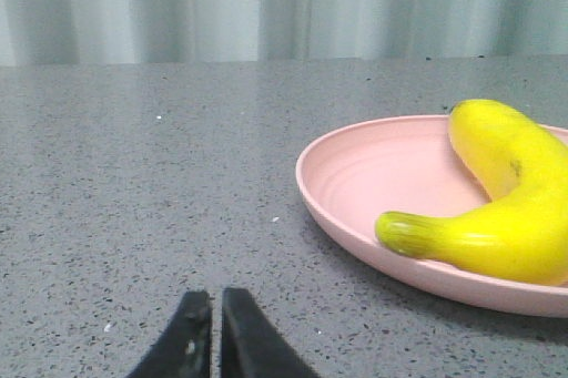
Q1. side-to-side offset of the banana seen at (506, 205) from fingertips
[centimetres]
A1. right by 12.1

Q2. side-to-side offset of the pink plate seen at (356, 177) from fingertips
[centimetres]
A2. right by 9.0

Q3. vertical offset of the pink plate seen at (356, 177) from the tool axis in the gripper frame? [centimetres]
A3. down by 3.2

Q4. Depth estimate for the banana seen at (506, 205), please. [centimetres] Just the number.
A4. 22.5

